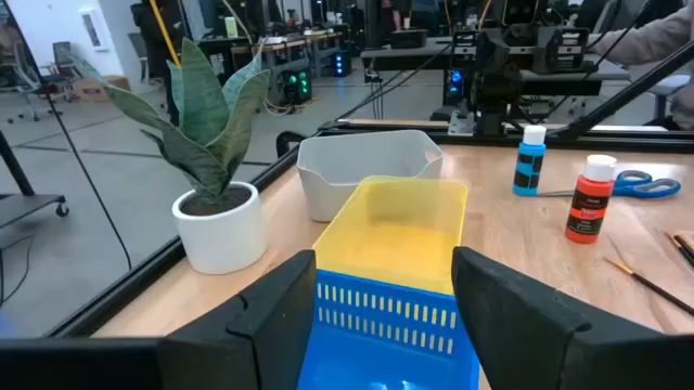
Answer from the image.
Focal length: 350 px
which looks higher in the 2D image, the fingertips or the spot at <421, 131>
the spot at <421, 131>
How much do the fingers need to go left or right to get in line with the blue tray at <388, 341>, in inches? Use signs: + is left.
-0.8
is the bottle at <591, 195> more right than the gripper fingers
yes
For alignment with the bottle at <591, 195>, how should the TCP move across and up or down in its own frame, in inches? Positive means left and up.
(-9.8, -2.7)
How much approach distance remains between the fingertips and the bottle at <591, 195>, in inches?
10.1
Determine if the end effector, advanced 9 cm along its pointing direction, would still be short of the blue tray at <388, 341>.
yes
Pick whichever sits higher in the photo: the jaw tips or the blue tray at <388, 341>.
the jaw tips
